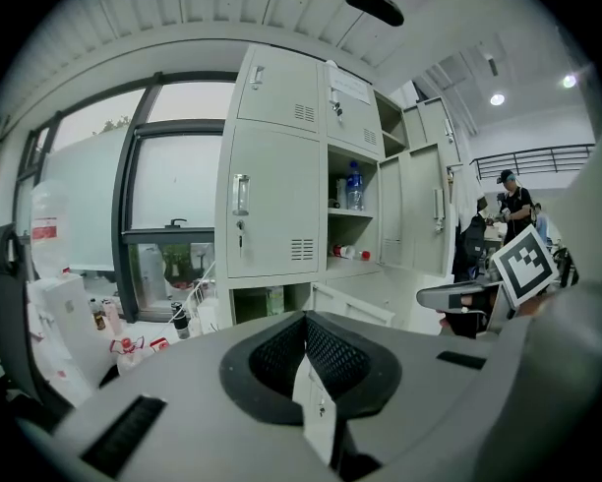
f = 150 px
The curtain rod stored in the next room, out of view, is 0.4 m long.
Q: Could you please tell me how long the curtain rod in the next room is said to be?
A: The curtain rod is said to be 0.4 m long.
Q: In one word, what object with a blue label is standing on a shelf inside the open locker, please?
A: Bottle
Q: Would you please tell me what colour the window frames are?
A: The window frames are black.
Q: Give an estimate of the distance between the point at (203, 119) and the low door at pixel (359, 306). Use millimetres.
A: Close to 1496mm.
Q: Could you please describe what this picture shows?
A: A wide-angle view from a gripper's camera shows a room with pale metal lockers, some of them open, beside large windows, with people in the background on the right.
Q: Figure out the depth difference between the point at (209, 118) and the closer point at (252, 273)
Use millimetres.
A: Depth difference is 485mm.
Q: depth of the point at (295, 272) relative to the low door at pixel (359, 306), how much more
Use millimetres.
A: Roughly 120mm.
